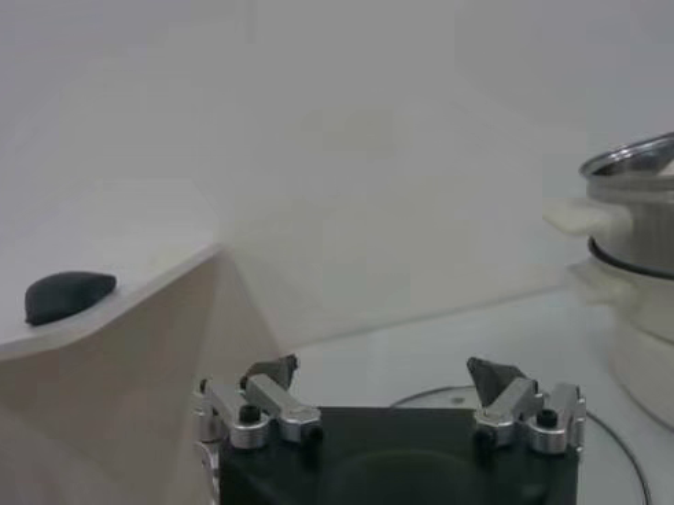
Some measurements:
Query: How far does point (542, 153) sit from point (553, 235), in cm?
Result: About 12.5 centimeters
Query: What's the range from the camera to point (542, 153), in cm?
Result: About 63.1 centimeters
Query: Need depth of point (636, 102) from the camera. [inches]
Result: About 23.3 inches
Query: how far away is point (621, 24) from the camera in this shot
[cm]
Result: About 57.0 centimeters
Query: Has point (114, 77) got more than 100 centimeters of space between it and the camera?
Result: No
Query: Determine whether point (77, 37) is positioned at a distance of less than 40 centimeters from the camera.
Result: No
